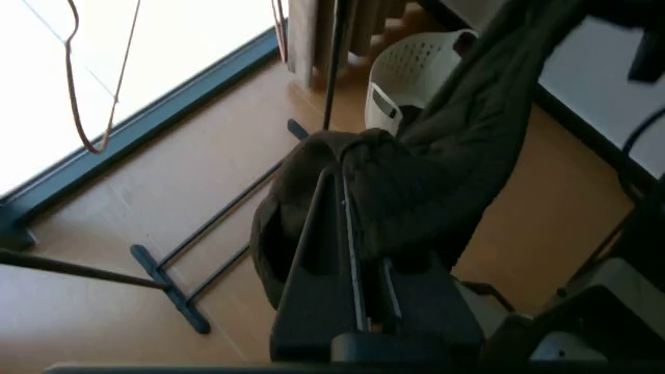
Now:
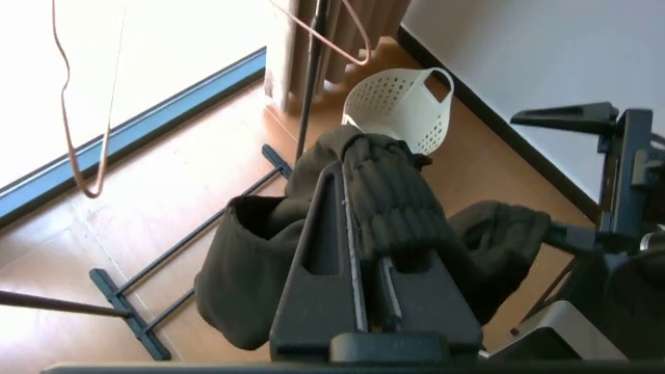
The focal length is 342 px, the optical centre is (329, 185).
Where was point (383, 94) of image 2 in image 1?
[410, 62]
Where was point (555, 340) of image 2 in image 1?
[608, 299]
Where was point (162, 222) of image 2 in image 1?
[194, 200]
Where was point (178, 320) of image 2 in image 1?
[214, 292]
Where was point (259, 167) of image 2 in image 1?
[285, 142]
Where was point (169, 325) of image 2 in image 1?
[207, 297]
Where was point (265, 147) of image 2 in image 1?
[290, 122]
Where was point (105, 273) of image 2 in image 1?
[144, 249]
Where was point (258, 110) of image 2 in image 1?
[282, 87]
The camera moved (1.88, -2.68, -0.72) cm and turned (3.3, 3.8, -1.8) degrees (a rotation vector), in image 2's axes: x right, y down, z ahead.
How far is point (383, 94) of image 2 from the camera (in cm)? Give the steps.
Same point in image 1: (410, 62)
Lens distortion: small
With the camera's turn undone = (410, 62) rotated by (-3.3, -3.8, 1.8) degrees = (389, 87)
Parallax in y = 87 − 94 = -7 px, too small to triangulate
Estimated depth ≈ 130.3 cm
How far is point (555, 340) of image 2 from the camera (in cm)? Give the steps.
Same point in image 1: (608, 299)
Lens distortion: small
With the camera's turn undone = (608, 299) rotated by (-3.3, -3.8, 1.8) degrees = (574, 323)
Parallax in x = 574 − 555 = 19 px
Pixels from centre = 574 − 329 = 245 px
Depth = (focal length × move right − pixels from centre × move ahead) / parallax = (342 × 1.88 − 245 × (-0.72)) / 19 = (642.96 − (-176.4)) / 19 = 819.36 / 19 = 43.1 cm
